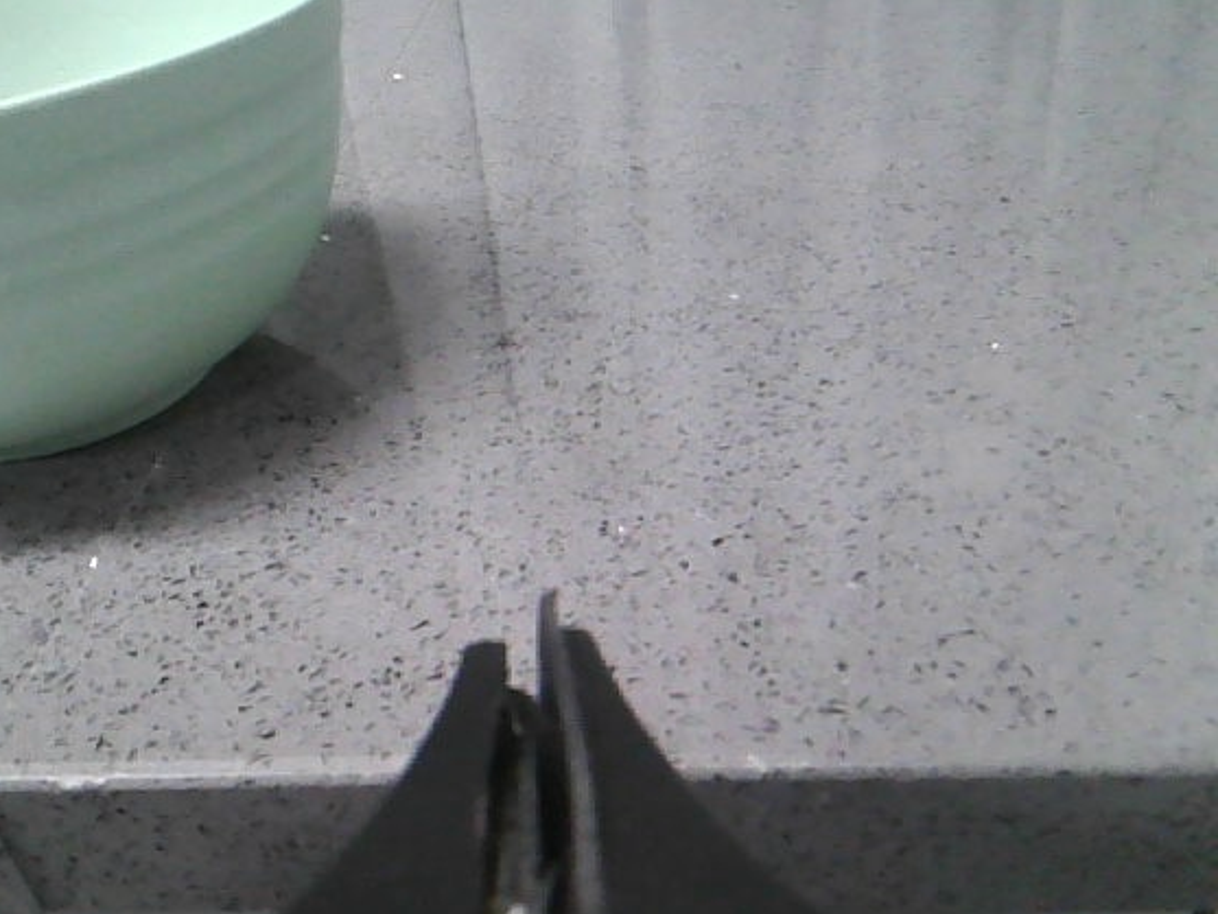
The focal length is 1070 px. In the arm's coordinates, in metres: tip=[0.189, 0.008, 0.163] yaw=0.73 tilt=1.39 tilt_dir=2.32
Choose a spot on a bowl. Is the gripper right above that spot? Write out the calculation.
Bowl: pixel (62, 213)
Spot straight below the gripper: below the image
Error right in the image ≈ -0.083 m
Error up in the image ≈ 0.109 m
Image right, in the arm's axes = (cos(yaw), sin(yaw)) = (cos(0.73), sin(0.73)) = (0.745, 0.667)
Image up, in the arm's axes = (-sin(yaw), cos(yaw)) = (-0.667, 0.745)
Move = error right * image right + error up * image up = -0.083 * (0.745, 0.667) + 0.109 * (-0.667, 0.745) = (-0.135, 0.026) m
Target = tip + move = (0.189, 0.008) + (-0.135, 0.026) = (0.054, 0.034) m
Length of the move = sqrt((-0.135)^2 + 0.026^2) = 0.137 m
Lined up (within 0.02 m)? 0.137 >= 0.02, so no
